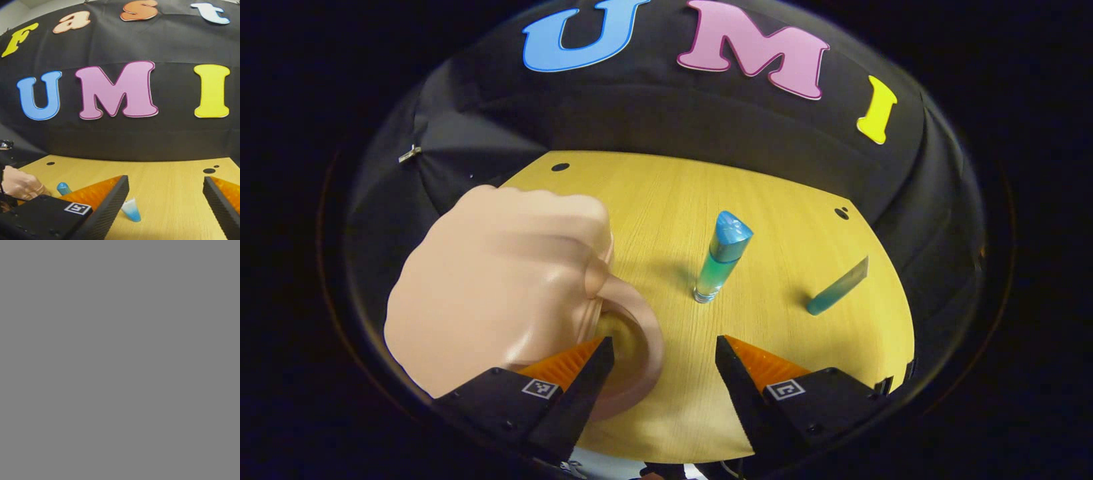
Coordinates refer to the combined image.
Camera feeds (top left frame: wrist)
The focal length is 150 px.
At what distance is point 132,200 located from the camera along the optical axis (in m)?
0.299

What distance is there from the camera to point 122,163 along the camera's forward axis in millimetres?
754

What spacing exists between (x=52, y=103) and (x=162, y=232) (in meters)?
0.832

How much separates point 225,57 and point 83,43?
69.8 cm

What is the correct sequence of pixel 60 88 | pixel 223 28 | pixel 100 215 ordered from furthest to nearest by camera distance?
pixel 60 88
pixel 223 28
pixel 100 215

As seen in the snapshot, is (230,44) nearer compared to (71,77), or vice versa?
(230,44)

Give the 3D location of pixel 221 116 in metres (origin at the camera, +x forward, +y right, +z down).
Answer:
(0.538, 0.442, -0.023)

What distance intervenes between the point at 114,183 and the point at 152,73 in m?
0.558

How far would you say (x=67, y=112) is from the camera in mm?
759

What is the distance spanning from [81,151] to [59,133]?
0.611 feet

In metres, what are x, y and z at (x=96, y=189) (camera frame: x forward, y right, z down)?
(0.116, -0.026, 0.068)

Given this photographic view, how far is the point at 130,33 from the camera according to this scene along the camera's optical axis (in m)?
0.567

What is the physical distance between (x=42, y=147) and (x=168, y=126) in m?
0.846

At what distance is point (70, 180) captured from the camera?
0.635m

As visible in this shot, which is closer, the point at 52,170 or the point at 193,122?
the point at 193,122

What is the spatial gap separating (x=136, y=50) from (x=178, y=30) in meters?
0.223

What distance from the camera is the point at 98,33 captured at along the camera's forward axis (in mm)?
606

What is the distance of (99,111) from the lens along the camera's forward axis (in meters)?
0.698

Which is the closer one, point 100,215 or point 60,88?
point 100,215

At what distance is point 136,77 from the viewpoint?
23.88 inches

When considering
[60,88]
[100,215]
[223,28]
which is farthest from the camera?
[60,88]

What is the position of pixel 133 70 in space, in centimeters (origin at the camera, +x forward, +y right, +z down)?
(60.3, 4.5, -24.2)

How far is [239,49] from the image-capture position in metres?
0.426
